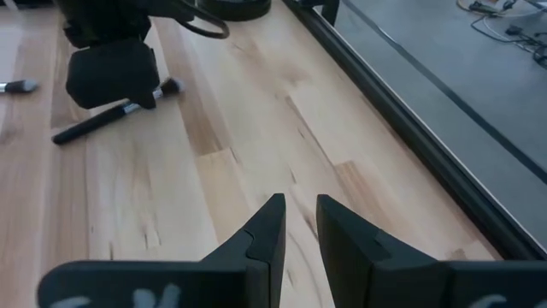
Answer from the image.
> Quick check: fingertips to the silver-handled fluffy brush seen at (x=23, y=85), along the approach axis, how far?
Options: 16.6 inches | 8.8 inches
8.8 inches
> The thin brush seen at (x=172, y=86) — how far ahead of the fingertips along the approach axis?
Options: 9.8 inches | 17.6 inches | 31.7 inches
9.8 inches
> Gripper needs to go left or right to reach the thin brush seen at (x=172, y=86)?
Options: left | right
left
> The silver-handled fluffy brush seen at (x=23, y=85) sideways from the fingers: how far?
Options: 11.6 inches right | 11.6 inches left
11.6 inches left
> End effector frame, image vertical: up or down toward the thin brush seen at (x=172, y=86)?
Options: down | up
up
